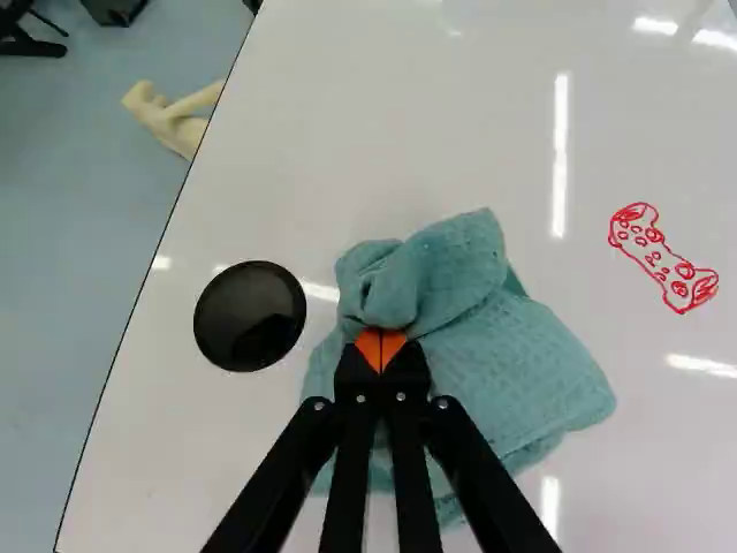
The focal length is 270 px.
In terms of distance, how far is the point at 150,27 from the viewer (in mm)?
1406

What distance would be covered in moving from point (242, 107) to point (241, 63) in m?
0.065

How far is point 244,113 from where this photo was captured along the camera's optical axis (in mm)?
274

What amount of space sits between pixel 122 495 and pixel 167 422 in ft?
0.181

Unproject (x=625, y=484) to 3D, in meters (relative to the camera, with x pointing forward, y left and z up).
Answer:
(0.183, -0.170, -0.135)

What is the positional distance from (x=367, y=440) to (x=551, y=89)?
0.363 metres

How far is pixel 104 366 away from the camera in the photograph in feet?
3.021

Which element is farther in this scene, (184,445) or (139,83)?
(139,83)

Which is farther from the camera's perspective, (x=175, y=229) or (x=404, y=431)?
(x=175, y=229)

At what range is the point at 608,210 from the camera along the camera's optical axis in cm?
23.9

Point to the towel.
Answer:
(518,363)

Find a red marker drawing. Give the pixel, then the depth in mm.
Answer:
(666, 257), 226 mm

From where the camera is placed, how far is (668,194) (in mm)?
243

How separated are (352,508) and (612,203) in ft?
0.995

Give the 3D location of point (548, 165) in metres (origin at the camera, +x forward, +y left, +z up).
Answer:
(0.252, -0.157, 0.114)

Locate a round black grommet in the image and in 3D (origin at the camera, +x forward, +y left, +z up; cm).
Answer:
[251,317], at (21.8, 10.1, -2.3)

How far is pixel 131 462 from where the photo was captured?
0.624ft

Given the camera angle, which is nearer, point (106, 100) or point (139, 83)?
point (139, 83)

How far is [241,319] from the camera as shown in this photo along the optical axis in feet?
0.712

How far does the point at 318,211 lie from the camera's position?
0.796 feet
